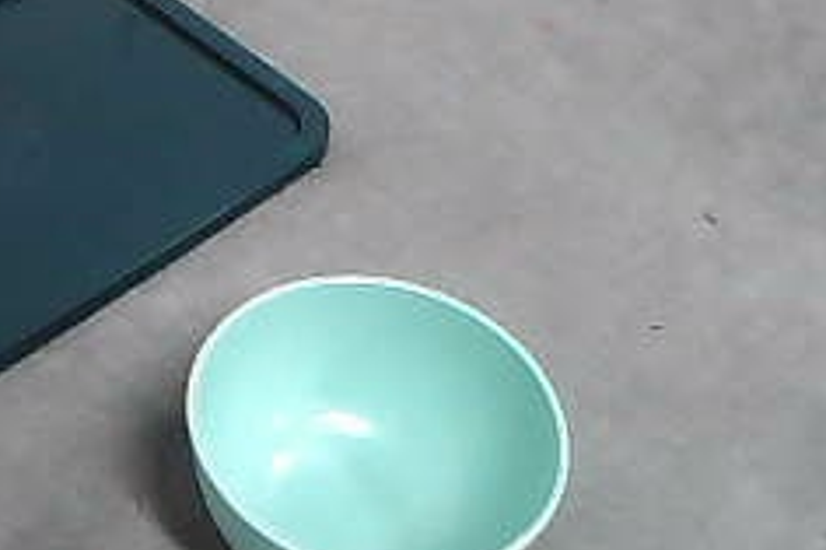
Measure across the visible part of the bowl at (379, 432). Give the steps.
Physical span ≈ 11.5 cm
Opposite edges: (214, 519), (534, 359)
Span in the image = √((534 - 214)² + (519 - 359)²) = 358 px
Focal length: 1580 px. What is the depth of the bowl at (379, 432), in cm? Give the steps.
Distance = focal length · physical span / span in the image = 1580 · 11.5 / 358 = 50.8 cm
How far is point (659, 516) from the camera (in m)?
0.550
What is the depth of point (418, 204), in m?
0.638
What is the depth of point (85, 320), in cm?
56.8
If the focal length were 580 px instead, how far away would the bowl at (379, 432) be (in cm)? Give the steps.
Distance = focal length · physical span / span in the image = 580 · 11.5 / 358 = 18.6 cm
